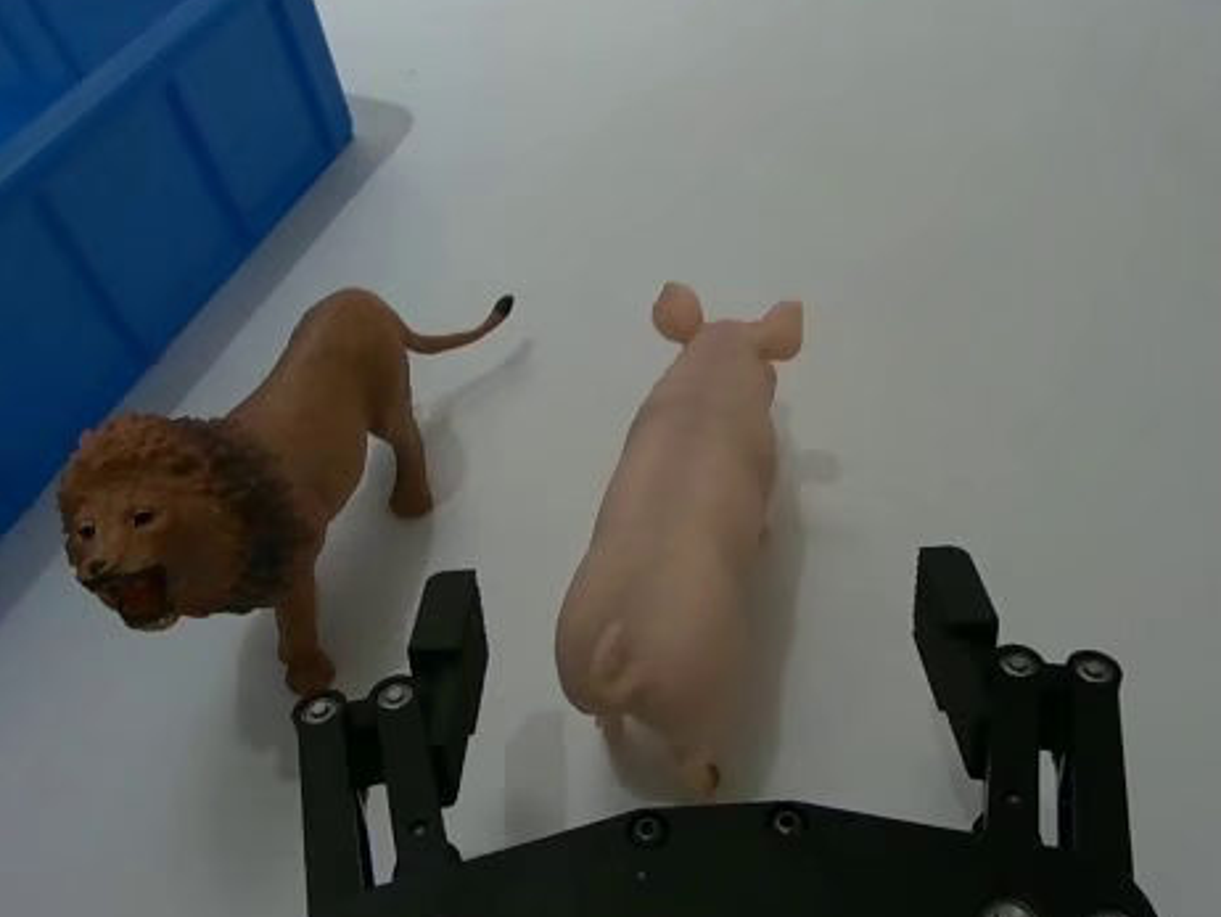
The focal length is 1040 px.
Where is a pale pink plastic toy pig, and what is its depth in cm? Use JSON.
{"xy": [654, 627], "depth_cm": 16.3}
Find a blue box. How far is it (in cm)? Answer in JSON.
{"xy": [88, 99], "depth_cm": 23.5}
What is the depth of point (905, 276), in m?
0.276
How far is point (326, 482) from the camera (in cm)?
19.2
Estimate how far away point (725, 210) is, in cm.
30.2
